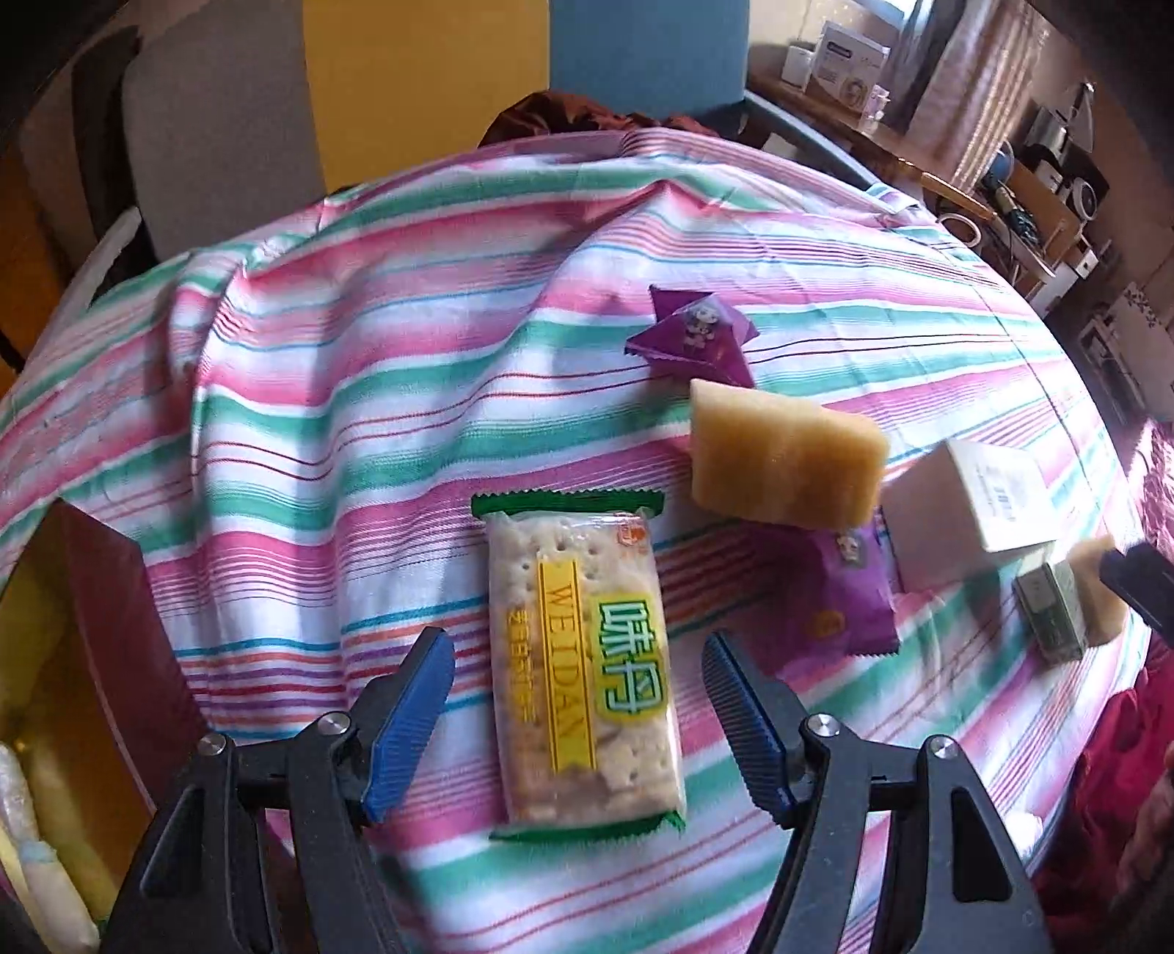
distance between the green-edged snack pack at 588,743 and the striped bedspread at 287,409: 7.2 inches.
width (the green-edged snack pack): 1.9 inches.
